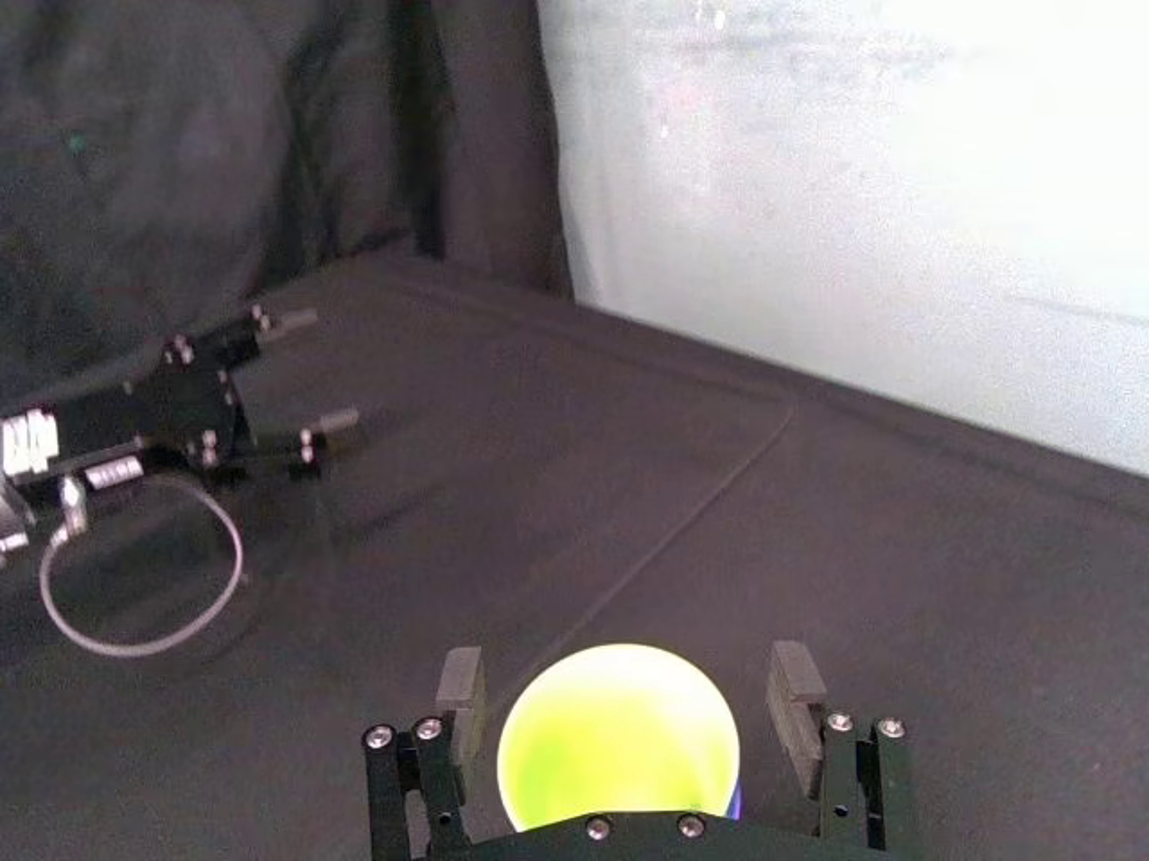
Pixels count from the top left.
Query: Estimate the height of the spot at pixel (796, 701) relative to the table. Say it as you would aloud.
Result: fourteen centimetres
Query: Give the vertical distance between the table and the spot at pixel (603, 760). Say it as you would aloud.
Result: seven centimetres
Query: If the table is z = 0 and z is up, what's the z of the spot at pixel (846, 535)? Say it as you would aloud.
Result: zero centimetres
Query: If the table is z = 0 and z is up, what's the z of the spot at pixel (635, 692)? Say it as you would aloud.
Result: nine centimetres
